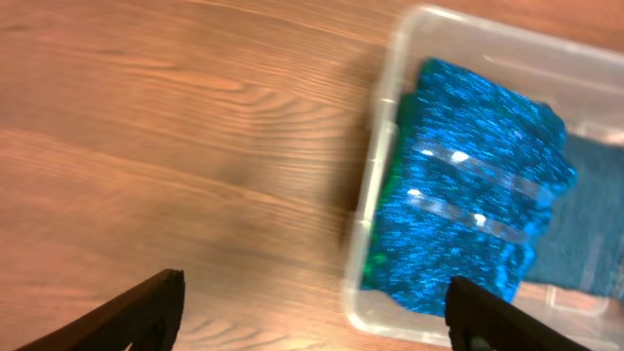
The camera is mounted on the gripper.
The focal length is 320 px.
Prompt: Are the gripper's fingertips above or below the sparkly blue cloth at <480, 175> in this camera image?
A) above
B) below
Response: B

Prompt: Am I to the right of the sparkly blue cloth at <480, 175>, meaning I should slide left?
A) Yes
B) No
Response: B

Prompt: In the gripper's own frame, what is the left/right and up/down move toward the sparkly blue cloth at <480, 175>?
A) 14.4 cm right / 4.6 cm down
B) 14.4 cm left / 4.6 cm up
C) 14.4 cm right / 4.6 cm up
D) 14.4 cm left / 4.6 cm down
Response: A

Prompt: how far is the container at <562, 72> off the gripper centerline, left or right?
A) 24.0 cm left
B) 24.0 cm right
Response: B

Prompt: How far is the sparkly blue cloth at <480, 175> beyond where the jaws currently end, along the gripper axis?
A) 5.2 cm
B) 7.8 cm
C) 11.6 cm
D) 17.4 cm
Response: D

